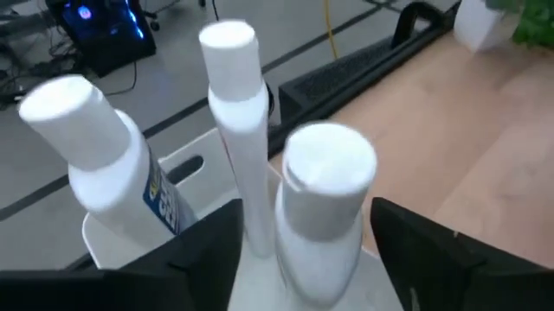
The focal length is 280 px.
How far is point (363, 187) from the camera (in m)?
0.073
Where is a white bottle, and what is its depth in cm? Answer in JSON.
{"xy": [124, 190], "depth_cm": 11.4}
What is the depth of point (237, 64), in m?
0.126
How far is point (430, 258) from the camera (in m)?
0.071
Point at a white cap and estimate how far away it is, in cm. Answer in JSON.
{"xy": [66, 111], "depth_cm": 9.8}
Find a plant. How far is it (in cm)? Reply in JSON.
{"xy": [533, 34], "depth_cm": 34.4}
